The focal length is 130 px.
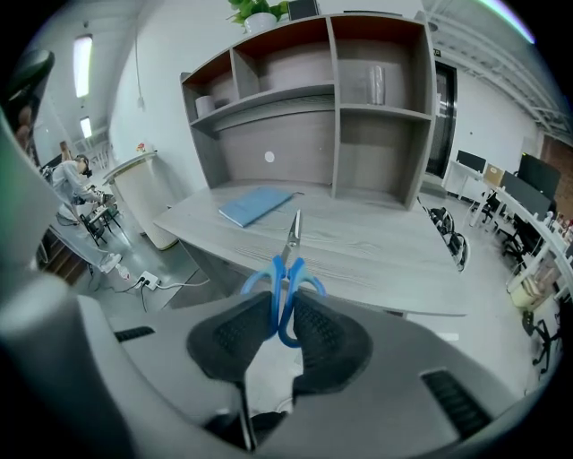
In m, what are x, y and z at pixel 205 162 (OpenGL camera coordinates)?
(-0.400, 0.322, -0.586)

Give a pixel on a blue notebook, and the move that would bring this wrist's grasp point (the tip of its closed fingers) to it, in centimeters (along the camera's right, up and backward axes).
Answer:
[256,203], offset (-8.3, 12.5, -31.3)

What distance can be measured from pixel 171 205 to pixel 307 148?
1815 millimetres

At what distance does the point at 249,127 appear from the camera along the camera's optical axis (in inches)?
20.21

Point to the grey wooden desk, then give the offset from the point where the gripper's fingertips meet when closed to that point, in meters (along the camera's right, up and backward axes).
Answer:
(394, 246), offset (0.240, 0.009, -0.132)

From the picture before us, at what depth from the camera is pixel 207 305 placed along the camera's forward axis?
0.220 feet

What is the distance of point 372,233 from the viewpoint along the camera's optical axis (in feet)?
0.915

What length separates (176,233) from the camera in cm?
35.7

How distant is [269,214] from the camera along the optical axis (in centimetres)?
38.3

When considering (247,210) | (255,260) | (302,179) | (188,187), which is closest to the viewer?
(255,260)

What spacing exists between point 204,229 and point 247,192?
249 millimetres

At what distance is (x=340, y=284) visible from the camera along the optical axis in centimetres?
19.7

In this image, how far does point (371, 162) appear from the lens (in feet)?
1.357

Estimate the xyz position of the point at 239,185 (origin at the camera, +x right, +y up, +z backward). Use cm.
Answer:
(-22.3, 20.4, -63.2)

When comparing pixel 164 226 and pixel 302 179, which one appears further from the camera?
pixel 302 179

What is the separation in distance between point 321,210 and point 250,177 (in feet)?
1.548

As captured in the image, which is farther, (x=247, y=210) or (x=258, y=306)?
(x=247, y=210)

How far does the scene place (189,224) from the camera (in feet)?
1.278

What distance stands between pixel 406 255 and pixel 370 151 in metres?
0.372
